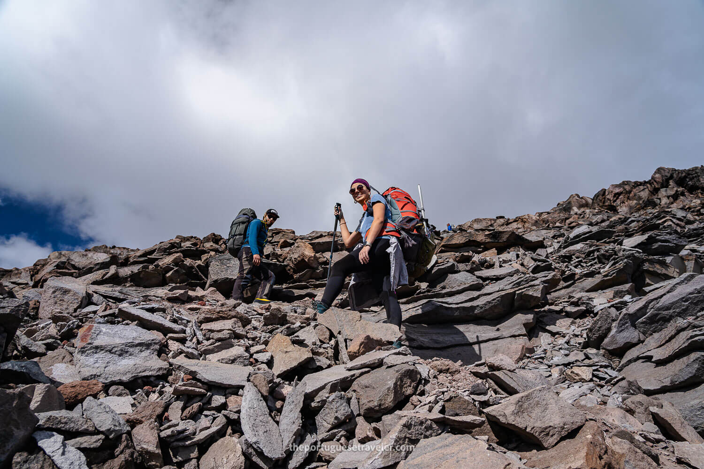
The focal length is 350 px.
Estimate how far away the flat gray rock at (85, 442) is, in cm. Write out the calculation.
Edge pixels: (65, 442), (104, 439)
Physical size ≈ 35.1 cm
Size in pixels = sqrt((104 - 65)^2 + (442 - 439)^2) = 39 px
Distance = focal length * physical size / size in pixels = 350 * 35.1 / 39 = 315.0 cm
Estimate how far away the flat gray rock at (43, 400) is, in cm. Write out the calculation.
Edge pixels: (22, 389), (65, 408)
Physical size ≈ 45.9 cm
Size in pixels = sqrt((65 - 22)^2 + (408 - 389)^2) = 47 px
Distance = focal length * physical size / size in pixels = 350 * 45.9 / 47 = 341.8 cm
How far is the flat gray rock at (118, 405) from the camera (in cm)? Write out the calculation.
Edge pixels: (99, 400), (133, 400)
Physical size ≈ 38.0 cm
Size in pixels = 133 - 99 = 34 px
Distance = focal length * physical size / size in pixels = 350 * 38.0 / 34 = 391.2 cm
